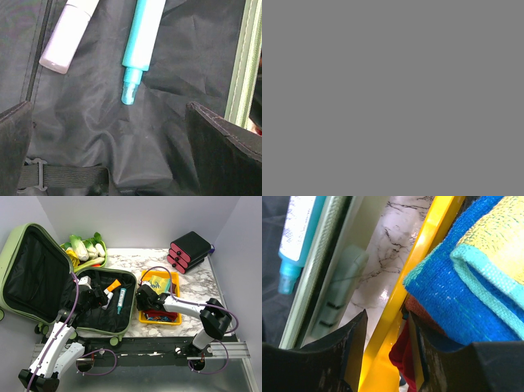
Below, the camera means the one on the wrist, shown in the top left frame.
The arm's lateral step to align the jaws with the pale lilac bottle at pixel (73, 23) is 1.8 inches left.
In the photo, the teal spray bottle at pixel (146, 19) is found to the right of the gripper.
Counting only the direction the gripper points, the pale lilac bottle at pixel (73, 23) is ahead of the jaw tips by 5.6 inches.
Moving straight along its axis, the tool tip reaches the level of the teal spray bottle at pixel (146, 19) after 6.7 inches.
